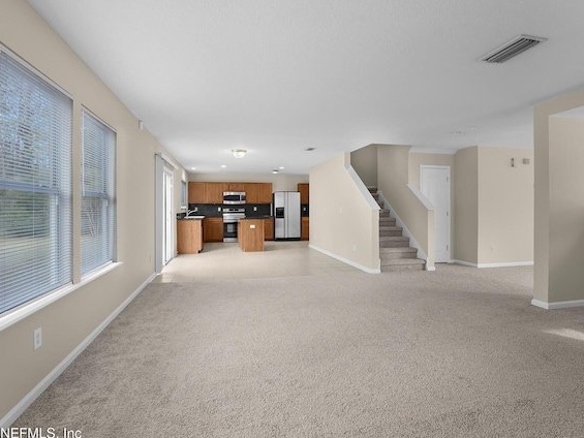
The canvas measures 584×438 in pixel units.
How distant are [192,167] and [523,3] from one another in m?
9.26

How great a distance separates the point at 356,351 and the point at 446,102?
119 inches

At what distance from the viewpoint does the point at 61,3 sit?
196cm

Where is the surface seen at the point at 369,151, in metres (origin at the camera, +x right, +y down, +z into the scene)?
(2.24, -1.98, 9.65)

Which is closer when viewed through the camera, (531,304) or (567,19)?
(567,19)

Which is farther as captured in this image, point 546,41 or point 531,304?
point 531,304

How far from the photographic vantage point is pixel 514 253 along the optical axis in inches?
279

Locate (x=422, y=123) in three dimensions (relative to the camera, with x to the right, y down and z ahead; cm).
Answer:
(192, -142, 492)

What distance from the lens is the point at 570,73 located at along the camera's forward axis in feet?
10.4

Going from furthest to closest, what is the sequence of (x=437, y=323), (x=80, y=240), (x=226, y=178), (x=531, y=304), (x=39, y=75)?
1. (x=226, y=178)
2. (x=531, y=304)
3. (x=437, y=323)
4. (x=80, y=240)
5. (x=39, y=75)

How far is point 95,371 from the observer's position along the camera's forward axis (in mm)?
2483

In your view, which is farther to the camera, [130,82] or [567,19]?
[130,82]

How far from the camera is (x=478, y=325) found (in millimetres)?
3525

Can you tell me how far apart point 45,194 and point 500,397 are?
11.0 ft

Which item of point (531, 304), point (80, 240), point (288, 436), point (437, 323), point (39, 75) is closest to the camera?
point (288, 436)

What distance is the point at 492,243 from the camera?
6952 mm

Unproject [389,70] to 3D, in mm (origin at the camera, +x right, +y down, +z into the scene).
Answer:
(887, -1362, 3017)

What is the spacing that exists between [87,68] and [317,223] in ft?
24.1

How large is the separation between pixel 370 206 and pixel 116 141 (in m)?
4.53

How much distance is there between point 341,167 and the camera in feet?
24.9

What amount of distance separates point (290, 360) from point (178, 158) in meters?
6.77

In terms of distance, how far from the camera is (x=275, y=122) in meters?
4.75

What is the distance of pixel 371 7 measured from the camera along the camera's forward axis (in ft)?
6.72
